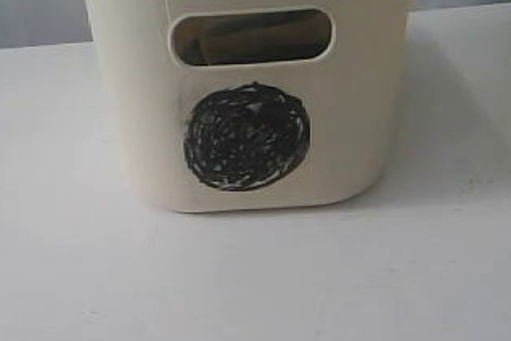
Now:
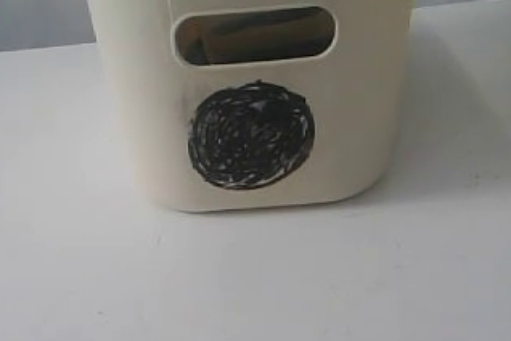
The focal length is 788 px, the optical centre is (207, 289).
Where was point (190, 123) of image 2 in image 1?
[186, 123]
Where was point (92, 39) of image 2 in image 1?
[89, 38]
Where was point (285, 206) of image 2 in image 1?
[280, 208]
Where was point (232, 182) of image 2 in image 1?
[227, 183]
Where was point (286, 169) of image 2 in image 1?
[282, 171]
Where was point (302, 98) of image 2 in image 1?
[299, 100]
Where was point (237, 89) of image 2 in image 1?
[233, 90]
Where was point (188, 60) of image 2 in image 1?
[185, 60]
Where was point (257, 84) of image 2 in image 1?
[254, 85]
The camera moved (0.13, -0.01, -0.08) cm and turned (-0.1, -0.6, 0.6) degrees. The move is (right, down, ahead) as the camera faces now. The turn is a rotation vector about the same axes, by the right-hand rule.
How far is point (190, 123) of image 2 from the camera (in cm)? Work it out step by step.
Same point in image 1: (186, 123)
Lens distortion: small
Corrected for the turn = (186, 123) rotated by (0.1, 0.6, -0.6) degrees = (193, 122)
Shift in x = 193 - 190 = 3 px, too small to triangulate
Depth ~ 37.5 cm
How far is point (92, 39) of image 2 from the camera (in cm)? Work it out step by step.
Same point in image 1: (89, 38)
Lens distortion: small
Corrected for the turn = (89, 38) rotated by (0.1, 0.6, -0.6) degrees = (95, 38)
Shift in x = 95 - 92 = 3 px, too small to triangulate
Depth ~ 69.3 cm
